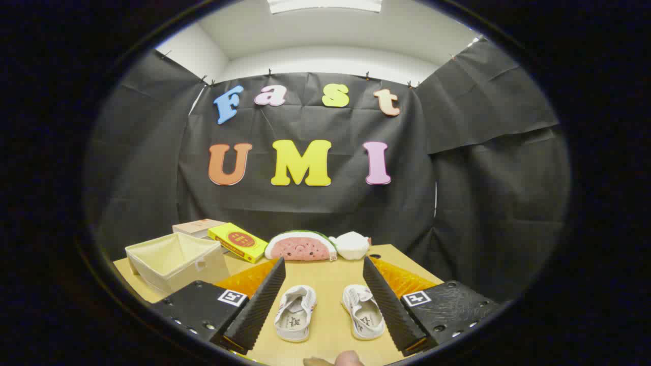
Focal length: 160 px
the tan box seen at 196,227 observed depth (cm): 55
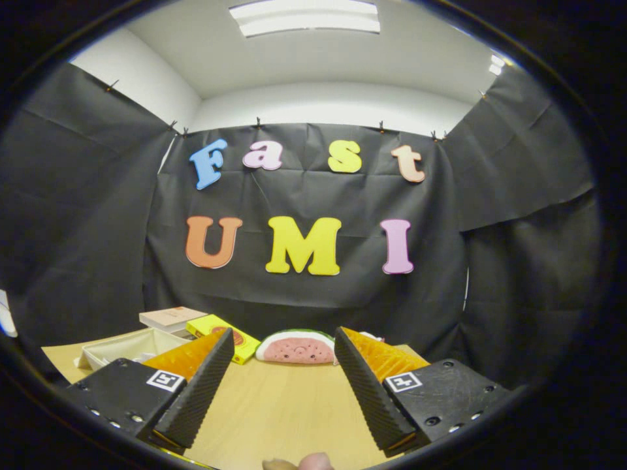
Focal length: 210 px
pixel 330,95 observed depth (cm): 141
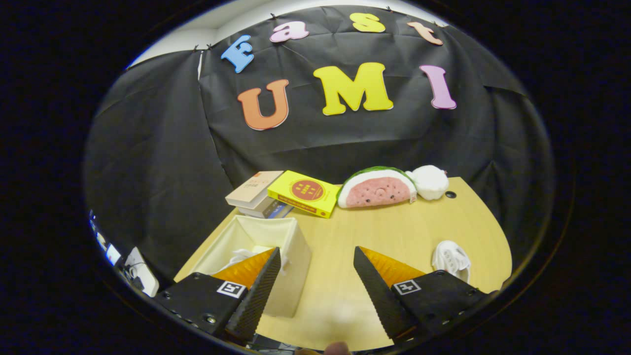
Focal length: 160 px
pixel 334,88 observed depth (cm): 65
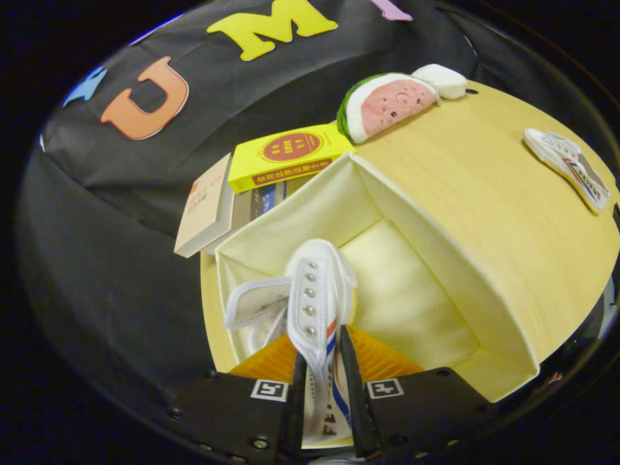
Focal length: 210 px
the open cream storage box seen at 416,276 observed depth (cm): 24
